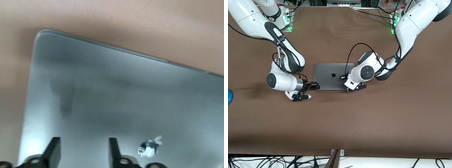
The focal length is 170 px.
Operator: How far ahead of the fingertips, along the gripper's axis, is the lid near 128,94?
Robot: 2 cm
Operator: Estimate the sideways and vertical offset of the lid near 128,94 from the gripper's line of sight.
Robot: right: 5 cm, up: 5 cm
